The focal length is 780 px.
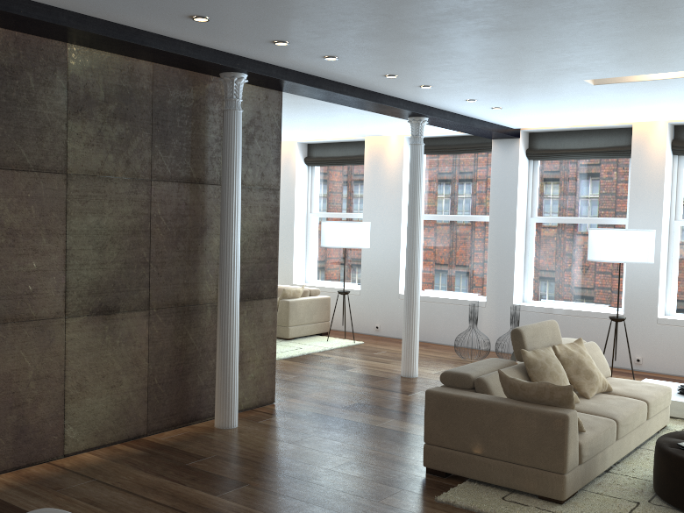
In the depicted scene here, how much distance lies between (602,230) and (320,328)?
4525 millimetres

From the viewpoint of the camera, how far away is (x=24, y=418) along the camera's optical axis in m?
5.16

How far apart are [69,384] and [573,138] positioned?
24.2ft

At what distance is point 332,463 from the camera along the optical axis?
18.2 ft

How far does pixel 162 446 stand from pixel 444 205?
22.3ft

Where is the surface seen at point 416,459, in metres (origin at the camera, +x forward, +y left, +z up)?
(5.72, -0.54, -1.49)

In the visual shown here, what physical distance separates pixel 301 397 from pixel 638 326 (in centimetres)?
453

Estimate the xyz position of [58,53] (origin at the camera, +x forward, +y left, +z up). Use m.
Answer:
(5.24, 1.93, 1.38)

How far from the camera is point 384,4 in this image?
15.0 feet

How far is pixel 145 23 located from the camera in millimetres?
5090

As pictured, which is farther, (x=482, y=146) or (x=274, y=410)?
(x=482, y=146)

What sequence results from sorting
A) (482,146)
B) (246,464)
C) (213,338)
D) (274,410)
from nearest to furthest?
1. (246,464)
2. (213,338)
3. (274,410)
4. (482,146)

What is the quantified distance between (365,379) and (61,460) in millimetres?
3884

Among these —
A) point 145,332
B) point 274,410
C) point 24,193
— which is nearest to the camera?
point 24,193

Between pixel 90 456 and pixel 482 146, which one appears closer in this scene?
pixel 90 456

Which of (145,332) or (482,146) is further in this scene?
(482,146)

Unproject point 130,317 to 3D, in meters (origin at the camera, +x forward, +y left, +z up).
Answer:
(5.84, 1.61, -0.46)

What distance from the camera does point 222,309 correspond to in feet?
20.7

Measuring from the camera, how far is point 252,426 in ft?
21.1

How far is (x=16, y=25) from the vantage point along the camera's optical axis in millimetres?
4795

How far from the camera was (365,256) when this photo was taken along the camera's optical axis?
39.2ft

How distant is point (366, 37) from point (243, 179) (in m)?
1.94

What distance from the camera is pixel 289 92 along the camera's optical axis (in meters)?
7.13
